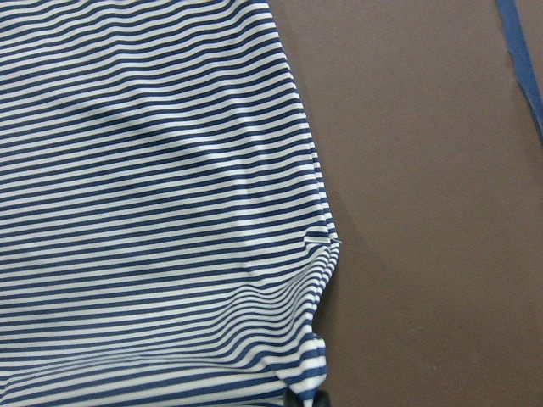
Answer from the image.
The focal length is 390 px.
- distance from camera to the spot at pixel (216, 201)? Answer in inches. Just the number.
= 9.5
- Please tell me the depth of the spot at pixel (90, 381) as seen from the camera. Answer in inches. Just the number.
= 8.4
- Using depth, how far is the spot at pixel (73, 310) from the spot at pixel (294, 384)? Answer in inches. Just the number.
= 6.7
- Roughly how far is the spot at pixel (90, 381) from the spot at pixel (9, 177) in the actual scene? Answer in inches. Just the number.
= 5.9
